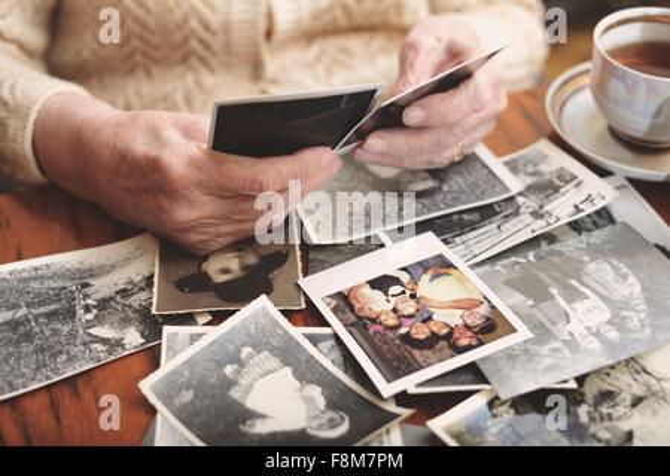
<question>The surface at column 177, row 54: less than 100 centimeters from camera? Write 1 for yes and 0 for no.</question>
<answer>1</answer>
